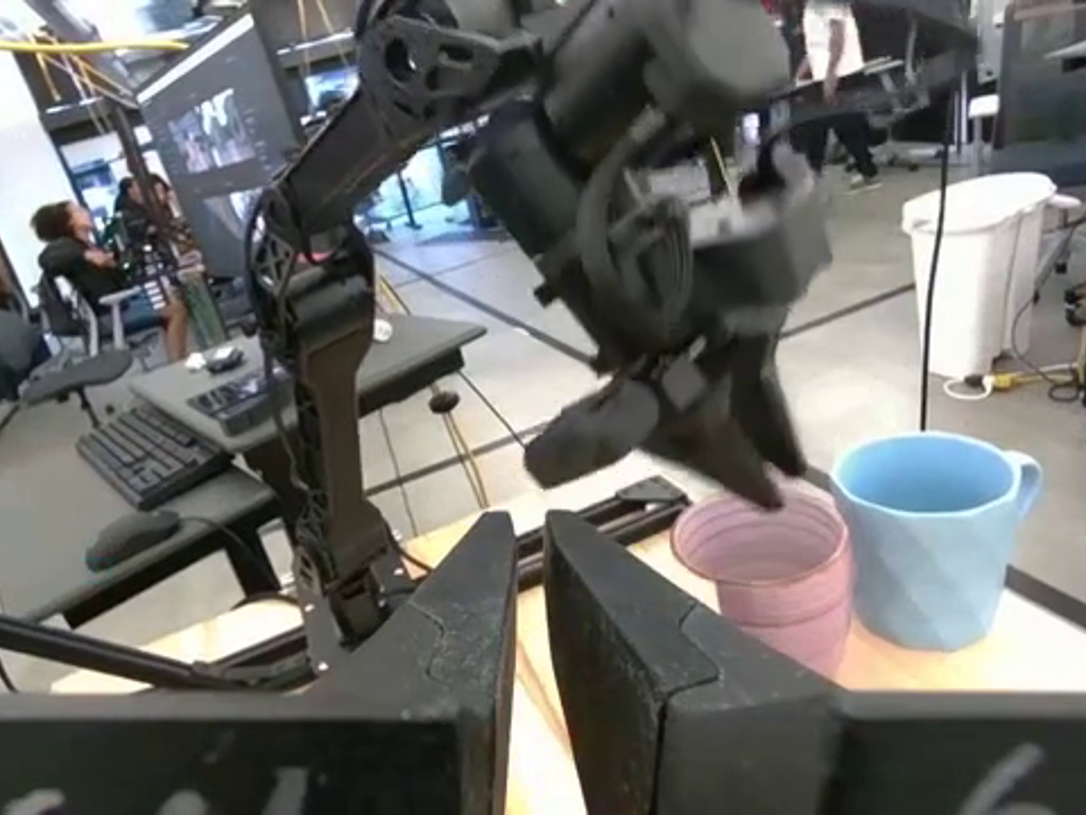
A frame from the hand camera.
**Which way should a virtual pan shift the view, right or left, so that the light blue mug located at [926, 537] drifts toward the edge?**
left

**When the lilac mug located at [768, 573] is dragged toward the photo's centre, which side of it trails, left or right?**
right

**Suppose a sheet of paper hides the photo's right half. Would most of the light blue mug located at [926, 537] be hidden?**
yes

